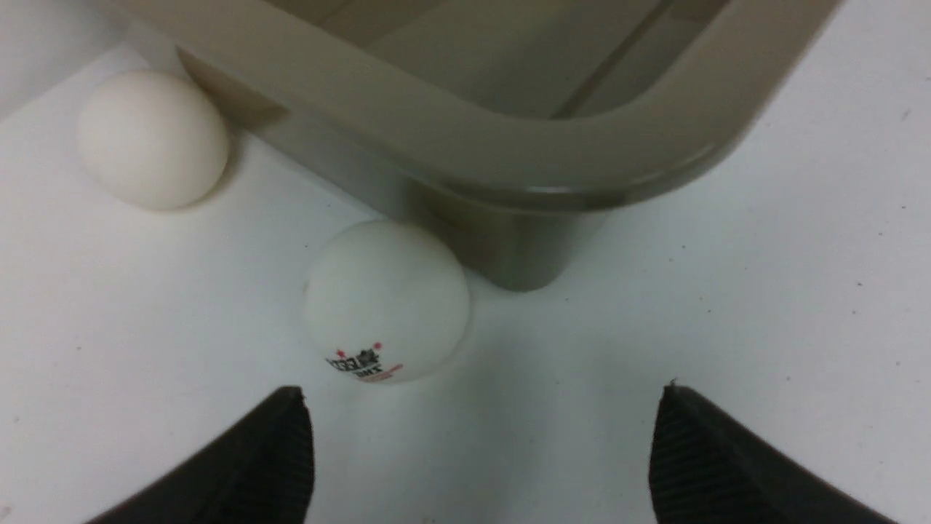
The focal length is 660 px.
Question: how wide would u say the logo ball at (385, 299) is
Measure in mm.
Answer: 40 millimetres

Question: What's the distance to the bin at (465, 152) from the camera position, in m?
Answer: 0.10 metres

